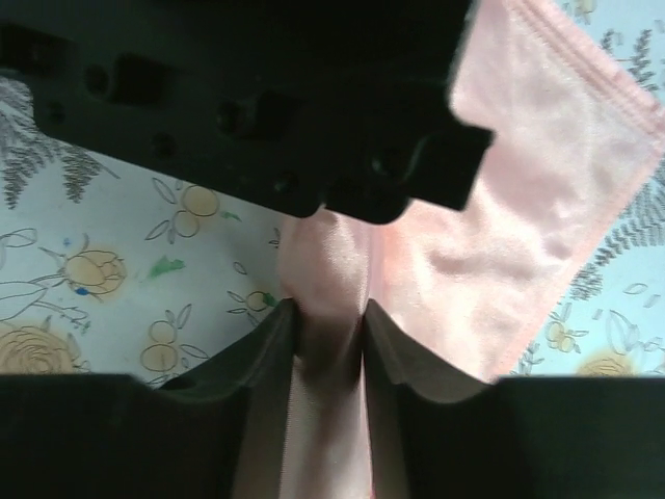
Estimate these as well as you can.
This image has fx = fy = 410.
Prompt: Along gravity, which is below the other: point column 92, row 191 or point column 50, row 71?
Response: Point column 92, row 191

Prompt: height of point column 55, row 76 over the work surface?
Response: 8.5 centimeters

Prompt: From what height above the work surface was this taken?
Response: 15.5 centimeters

